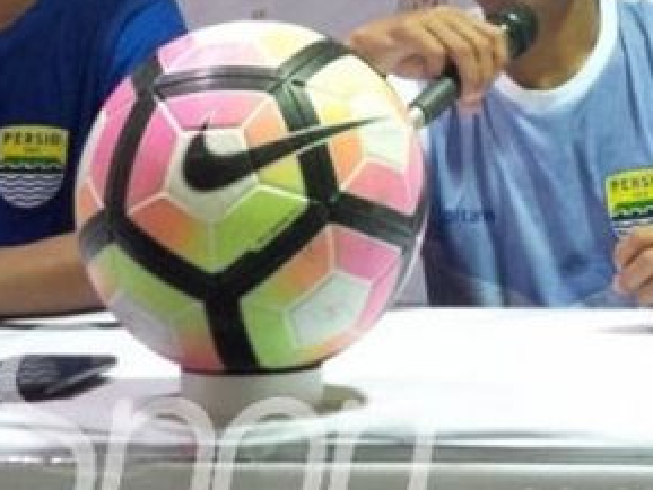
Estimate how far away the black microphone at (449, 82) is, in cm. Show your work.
Opposite edges: (409, 108), (535, 14)
Real span parallel to the image plane ≈ 12.7 cm
Span in pixels = √((535 − 409)² + (108 − 14)²) = 157 px
Focal length ≈ 1360 px
Depth = focal length × real span ÷ span in pixels = 1360 × 12.7 ÷ 157 = 110.0 cm
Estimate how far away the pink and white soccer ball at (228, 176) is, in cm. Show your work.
Opposite edges: (250, 19), (250, 374)
Real span parallel to the image plane ≈ 19.0 cm
Span in pixels = 374 − 19 = 355 px
Depth = focal length × real span ÷ span in pixels = 1360 × 19.0 ÷ 355 = 72.8 cm
